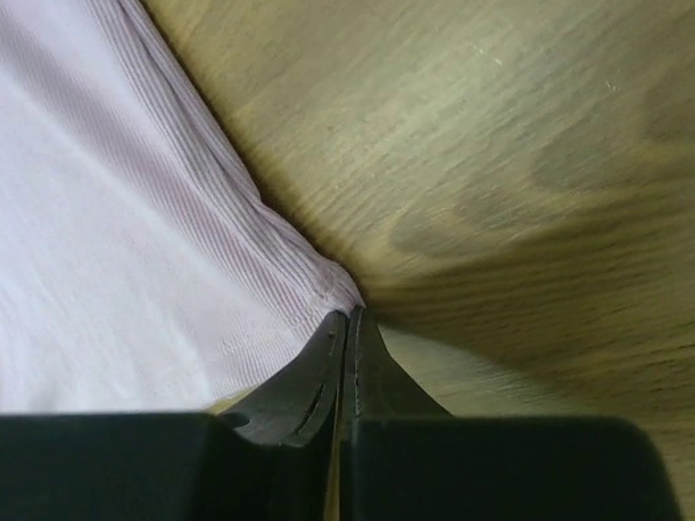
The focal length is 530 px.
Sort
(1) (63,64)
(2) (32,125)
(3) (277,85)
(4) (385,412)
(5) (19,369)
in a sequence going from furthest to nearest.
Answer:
(5) (19,369) > (2) (32,125) > (1) (63,64) > (3) (277,85) > (4) (385,412)

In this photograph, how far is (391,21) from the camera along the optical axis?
11.5cm

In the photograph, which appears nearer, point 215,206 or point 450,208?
point 450,208

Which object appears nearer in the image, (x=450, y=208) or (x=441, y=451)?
(x=441, y=451)

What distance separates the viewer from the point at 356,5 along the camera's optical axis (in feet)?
0.387

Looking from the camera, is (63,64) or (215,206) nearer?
(215,206)

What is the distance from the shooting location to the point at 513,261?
0.396 ft

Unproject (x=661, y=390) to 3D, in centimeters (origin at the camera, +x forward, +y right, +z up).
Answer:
(11.3, 6.9, -2.9)

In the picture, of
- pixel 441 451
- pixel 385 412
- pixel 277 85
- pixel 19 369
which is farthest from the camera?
pixel 19 369

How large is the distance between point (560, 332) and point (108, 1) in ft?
0.524

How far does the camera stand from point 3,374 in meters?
0.331

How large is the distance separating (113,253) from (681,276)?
0.195 m

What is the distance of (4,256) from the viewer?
27.2 centimetres

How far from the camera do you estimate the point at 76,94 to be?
186mm

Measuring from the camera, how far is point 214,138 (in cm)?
15.7

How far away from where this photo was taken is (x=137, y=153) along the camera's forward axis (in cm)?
17.7

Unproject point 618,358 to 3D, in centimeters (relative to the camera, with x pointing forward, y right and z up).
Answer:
(11.5, 6.1, -2.2)

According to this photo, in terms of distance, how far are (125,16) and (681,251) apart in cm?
16.2

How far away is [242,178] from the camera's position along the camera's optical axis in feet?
0.515

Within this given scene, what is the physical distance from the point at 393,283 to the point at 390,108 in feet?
0.155

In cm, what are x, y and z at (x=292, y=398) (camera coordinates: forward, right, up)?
(8.5, -0.9, -2.2)

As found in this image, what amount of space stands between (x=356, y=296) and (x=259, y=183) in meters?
0.045

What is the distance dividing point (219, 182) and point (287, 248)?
1.15 inches
